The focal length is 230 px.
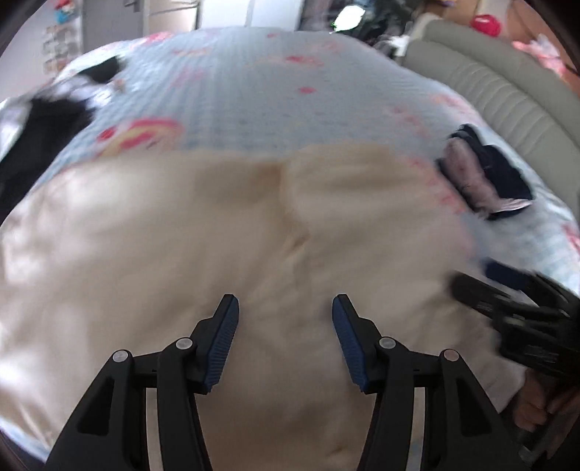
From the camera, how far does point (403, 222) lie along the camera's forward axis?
6.05 inches

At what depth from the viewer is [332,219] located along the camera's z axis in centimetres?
14.0

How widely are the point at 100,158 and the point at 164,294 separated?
20.0 centimetres

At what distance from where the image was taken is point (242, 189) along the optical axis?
14.7 centimetres

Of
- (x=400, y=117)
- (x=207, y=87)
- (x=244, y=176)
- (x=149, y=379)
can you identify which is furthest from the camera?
(x=400, y=117)

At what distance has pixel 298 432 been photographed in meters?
0.08

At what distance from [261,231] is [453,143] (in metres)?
0.37

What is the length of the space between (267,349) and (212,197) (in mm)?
97

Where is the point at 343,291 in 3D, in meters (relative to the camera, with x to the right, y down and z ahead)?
(0.031, 0.032, 0.126)

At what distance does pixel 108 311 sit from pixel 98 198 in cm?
8.3

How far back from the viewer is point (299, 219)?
0.14 m

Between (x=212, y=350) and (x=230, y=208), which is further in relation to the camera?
(x=230, y=208)

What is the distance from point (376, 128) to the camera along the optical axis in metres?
0.34

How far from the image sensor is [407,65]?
931mm

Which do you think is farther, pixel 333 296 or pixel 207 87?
pixel 207 87

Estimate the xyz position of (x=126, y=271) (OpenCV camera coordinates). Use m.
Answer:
(-0.096, 0.021, 0.108)

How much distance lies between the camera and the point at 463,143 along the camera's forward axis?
0.918 feet
